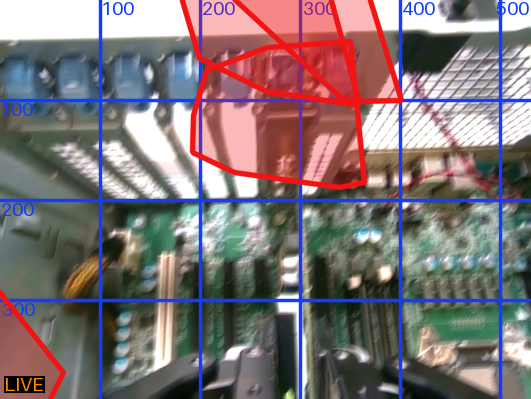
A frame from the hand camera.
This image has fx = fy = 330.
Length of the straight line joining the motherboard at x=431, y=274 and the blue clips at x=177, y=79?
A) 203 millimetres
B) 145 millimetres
A
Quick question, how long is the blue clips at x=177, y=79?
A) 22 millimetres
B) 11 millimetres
A
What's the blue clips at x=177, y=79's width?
12 millimetres
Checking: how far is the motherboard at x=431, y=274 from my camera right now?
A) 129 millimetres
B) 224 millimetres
B
